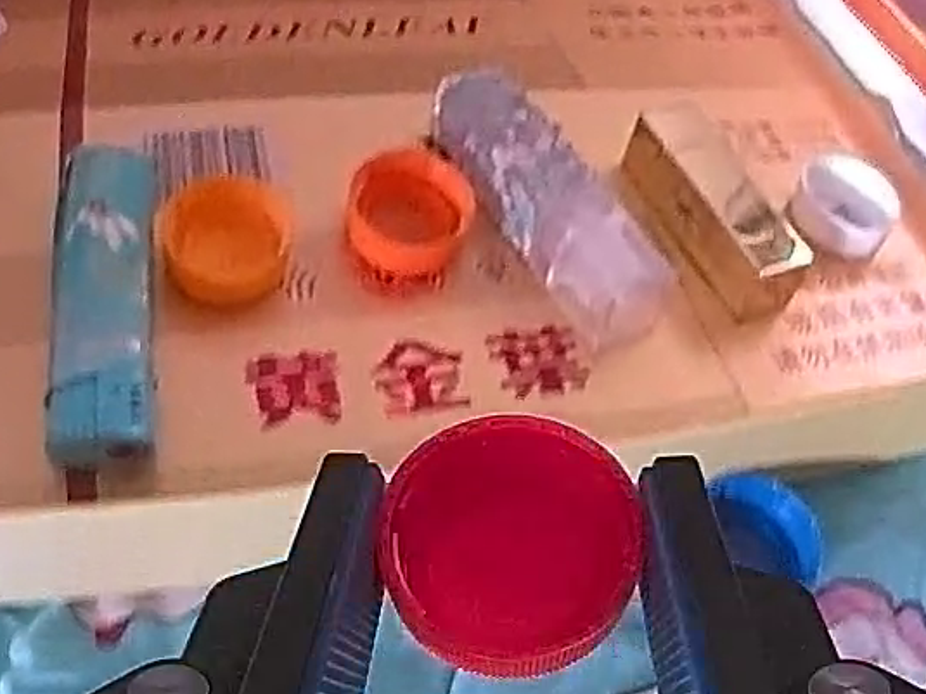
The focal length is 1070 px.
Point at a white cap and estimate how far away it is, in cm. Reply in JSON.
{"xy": [842, 206], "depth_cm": 28.8}
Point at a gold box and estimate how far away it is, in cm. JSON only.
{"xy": [688, 175], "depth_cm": 27.2}
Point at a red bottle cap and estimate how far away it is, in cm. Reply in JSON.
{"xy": [514, 526], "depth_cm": 12.1}
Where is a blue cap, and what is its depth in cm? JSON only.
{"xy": [774, 535], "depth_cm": 21.0}
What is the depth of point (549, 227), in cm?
25.2
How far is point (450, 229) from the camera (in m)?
0.263
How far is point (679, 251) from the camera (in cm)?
27.8
